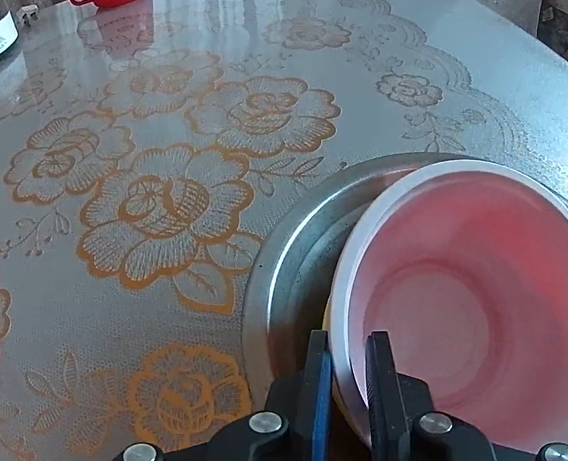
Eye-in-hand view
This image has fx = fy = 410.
[request] Please tell me the depth of the spot at (416,97) as seen from the camera.
[reply] Roughly 31.5 cm
[request] When you look at this photo, can you tell me which of the two, the spot at (342,186) or the spot at (102,311), is positioned farther away from the camera that took it?
[reply] The spot at (102,311)
[request] Who's closer to the camera, the spot at (384,251) or the spot at (422,80)?
[reply] The spot at (384,251)
[request] camera to the spot at (300,18) longer than camera to the spot at (287,111)?
[reply] Yep
[request] Distance of the spot at (102,311) relative to the spot at (384,251)?
[reply] Roughly 14.6 cm
